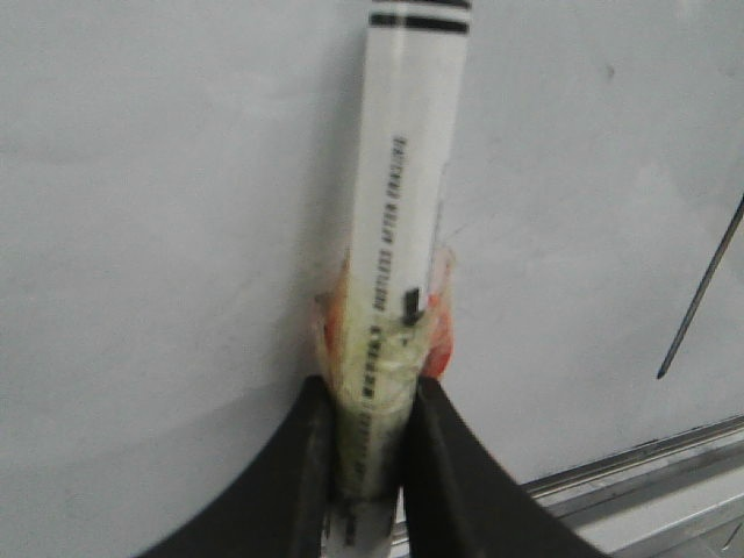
sideways and up-down fingertip shift to the pen seen at (407, 174)	0.6 centimetres right; 5.2 centimetres up
the stroke seen at (700, 292) separation from fingertips	12.1 centimetres
camera range to the pen seen at (407, 174)	8.8 centimetres
